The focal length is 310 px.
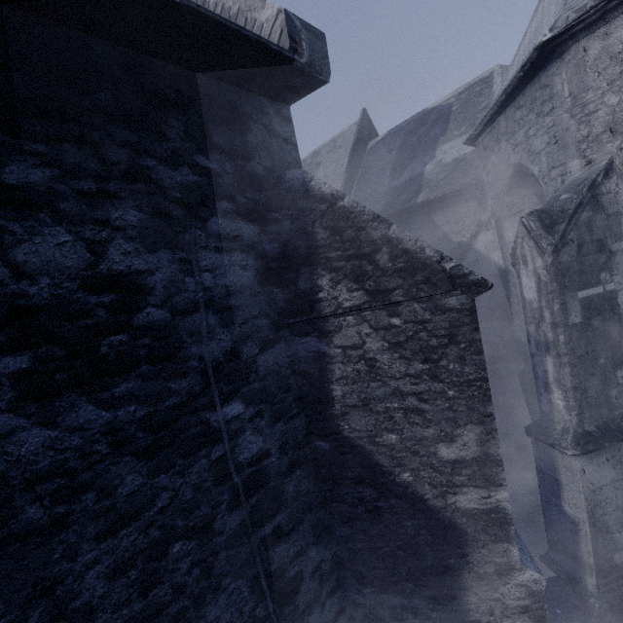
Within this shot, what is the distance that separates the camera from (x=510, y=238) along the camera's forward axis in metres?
6.34

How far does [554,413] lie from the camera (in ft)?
14.1

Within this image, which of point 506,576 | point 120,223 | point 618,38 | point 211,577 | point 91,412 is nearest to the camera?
point 91,412

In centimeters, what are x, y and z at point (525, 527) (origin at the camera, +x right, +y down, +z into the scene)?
(394, 397, 574)

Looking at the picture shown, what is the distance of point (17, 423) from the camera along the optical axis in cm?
157

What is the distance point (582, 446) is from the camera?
3.98 meters

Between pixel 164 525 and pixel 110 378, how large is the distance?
3.30 ft

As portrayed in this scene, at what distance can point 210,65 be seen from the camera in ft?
7.82

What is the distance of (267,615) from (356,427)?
1.55 metres

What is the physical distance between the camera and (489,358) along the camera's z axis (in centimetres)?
727

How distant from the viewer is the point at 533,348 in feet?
14.5

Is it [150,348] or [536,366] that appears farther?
[536,366]

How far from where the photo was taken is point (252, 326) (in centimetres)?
257

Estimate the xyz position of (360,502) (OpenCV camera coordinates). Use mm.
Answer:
(450, 1750, 2850)

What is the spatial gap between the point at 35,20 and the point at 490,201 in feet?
24.3

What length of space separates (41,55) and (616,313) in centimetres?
626

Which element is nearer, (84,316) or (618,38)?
(84,316)

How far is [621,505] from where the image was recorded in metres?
4.14

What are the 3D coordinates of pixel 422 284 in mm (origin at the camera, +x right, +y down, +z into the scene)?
(896, -215, 2504)

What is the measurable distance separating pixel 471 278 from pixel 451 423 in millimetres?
1205

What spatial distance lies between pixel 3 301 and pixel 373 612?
3.87 metres

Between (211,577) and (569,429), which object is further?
(569,429)

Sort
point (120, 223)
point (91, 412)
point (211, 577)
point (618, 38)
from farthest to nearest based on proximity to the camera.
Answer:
point (618, 38) → point (211, 577) → point (120, 223) → point (91, 412)
